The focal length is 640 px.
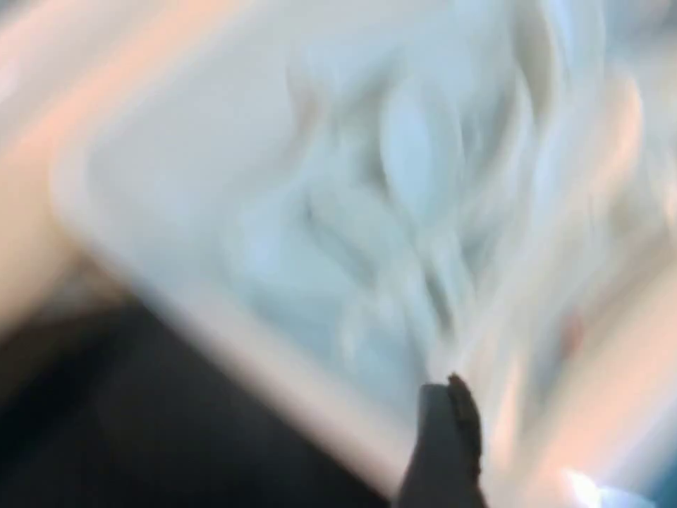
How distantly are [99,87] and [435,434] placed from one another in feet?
0.578

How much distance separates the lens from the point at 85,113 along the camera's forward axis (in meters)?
0.218

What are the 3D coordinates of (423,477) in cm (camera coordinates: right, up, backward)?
(1.1, -3.0, -8.4)

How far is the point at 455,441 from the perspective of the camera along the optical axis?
0.091 meters

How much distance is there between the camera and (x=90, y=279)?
25.6cm

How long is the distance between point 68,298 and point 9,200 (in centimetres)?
5.2

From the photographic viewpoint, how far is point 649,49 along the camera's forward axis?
0.319 meters

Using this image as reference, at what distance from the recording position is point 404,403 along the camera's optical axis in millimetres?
251

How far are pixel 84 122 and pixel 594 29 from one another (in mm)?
239

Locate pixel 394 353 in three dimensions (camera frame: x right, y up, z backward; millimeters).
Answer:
(23, -40, -257)

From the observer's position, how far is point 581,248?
0.282 metres

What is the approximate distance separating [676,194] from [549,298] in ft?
0.279

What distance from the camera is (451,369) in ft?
0.843

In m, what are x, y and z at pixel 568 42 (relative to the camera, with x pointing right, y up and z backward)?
(0.109, 0.100, -0.304)

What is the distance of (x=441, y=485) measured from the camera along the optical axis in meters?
0.082

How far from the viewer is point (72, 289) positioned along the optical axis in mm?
253
